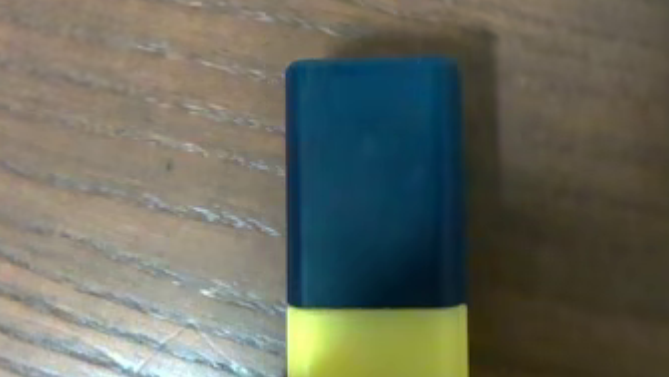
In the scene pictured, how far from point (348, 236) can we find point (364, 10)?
41 mm

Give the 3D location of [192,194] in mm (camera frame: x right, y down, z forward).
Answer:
(-22, 1, 106)

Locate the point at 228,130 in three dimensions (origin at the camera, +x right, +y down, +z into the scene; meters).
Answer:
(-0.017, -0.009, 0.106)

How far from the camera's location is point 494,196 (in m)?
0.099

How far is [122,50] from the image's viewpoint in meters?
0.109

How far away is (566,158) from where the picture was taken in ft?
0.323

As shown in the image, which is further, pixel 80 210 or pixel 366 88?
pixel 80 210

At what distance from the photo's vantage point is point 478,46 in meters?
0.101

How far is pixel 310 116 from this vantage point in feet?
0.277

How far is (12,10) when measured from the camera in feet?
0.368

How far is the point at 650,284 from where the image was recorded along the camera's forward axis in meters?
0.095

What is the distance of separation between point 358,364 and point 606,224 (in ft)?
0.148

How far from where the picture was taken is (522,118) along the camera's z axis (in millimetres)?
100

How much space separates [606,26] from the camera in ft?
0.325

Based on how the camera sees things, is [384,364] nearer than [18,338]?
Yes

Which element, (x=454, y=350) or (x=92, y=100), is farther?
(x=92, y=100)

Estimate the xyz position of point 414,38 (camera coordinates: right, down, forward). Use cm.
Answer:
(1.3, -2.4, 10.3)

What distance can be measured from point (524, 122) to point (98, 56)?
0.069 metres

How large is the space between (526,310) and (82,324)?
7.0 cm
